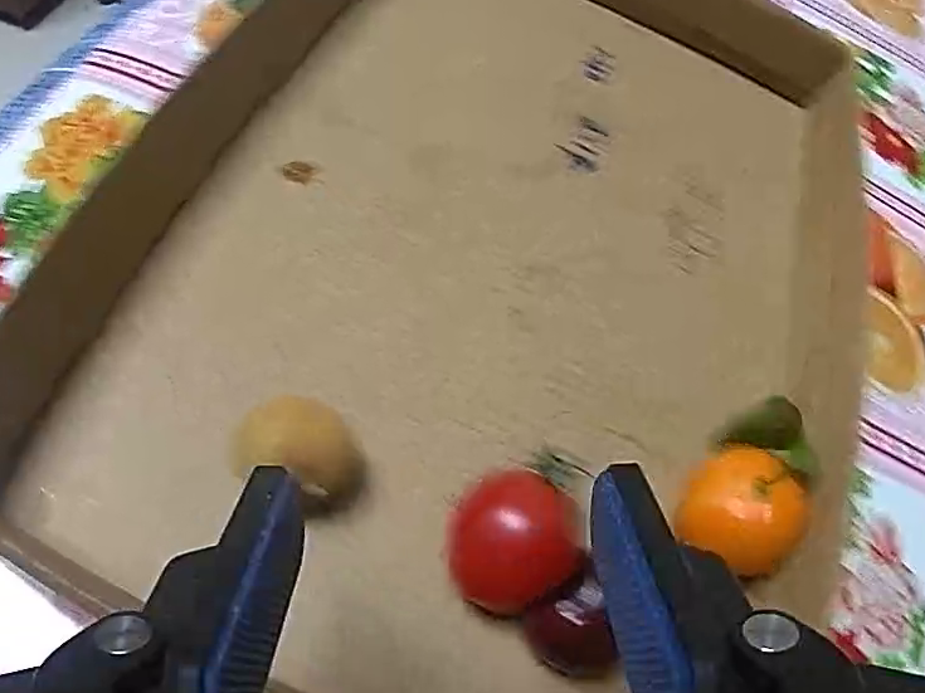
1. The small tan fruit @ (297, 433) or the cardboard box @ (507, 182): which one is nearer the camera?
The small tan fruit is closest.
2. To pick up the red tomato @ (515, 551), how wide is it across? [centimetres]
Around 3.0cm, I'd say.
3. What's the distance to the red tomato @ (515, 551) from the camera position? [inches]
Somewhere near 6.4in.
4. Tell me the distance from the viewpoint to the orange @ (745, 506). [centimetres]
Maybe 17.8cm.
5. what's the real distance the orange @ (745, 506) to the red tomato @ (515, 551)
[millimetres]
That's roughly 62mm.
